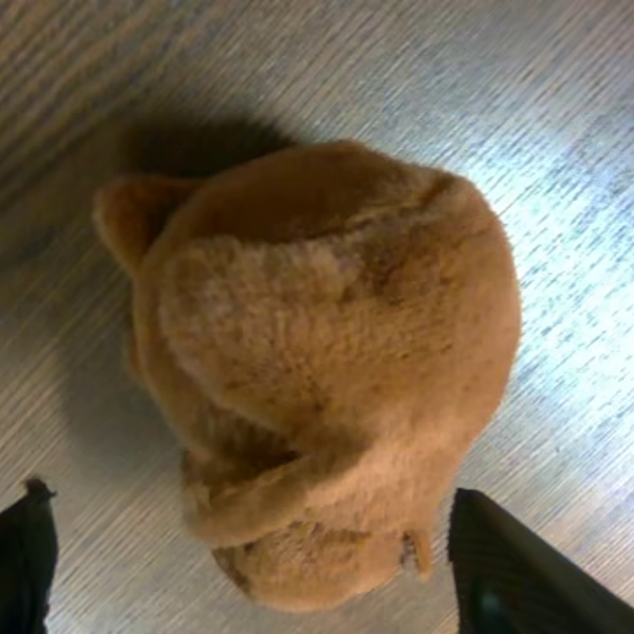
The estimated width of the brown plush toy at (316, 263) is 7.2cm.
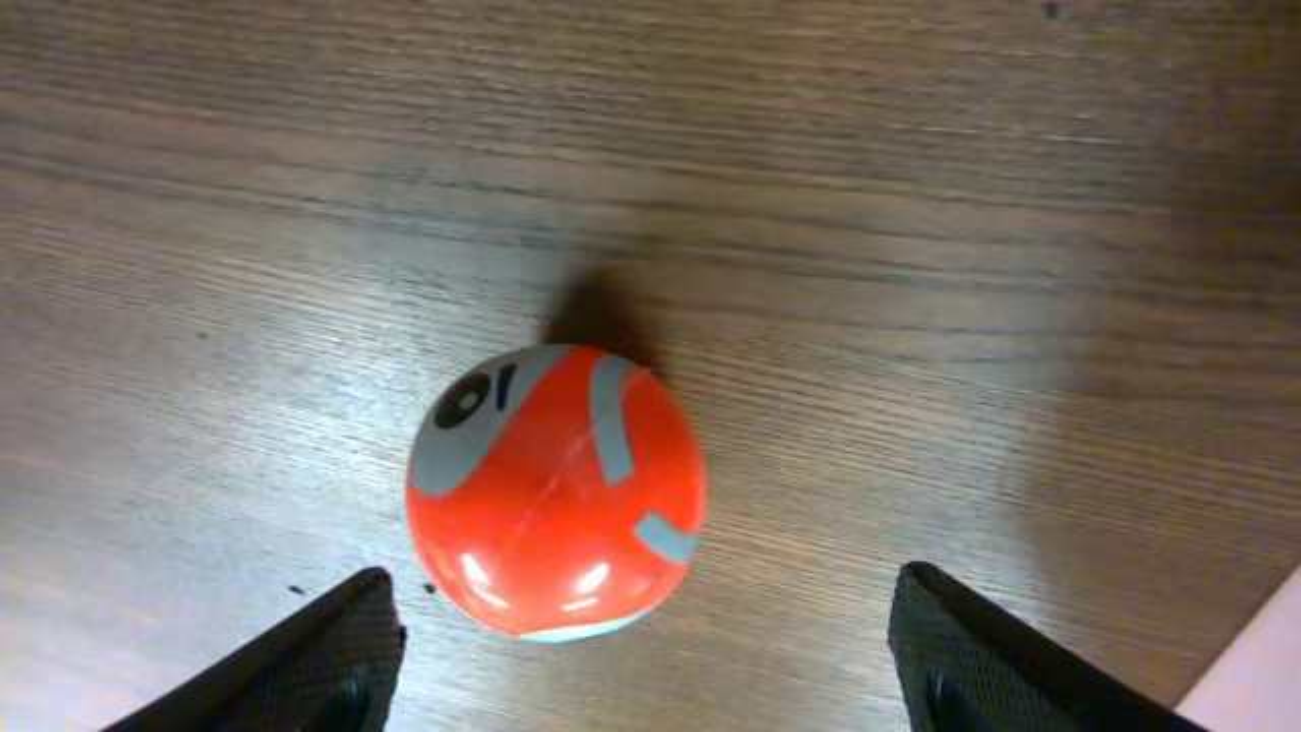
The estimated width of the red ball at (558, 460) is 5.6cm.
